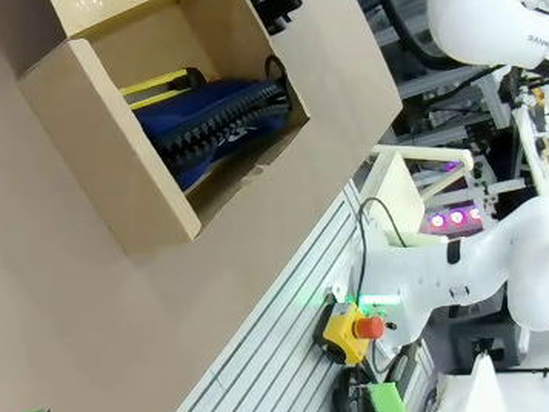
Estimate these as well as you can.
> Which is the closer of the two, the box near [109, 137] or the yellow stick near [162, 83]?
The box is closer.
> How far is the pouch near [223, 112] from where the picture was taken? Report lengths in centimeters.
46.2 cm.
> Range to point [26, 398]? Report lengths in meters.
It's about 0.374 m away.
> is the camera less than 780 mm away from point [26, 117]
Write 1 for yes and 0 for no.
1
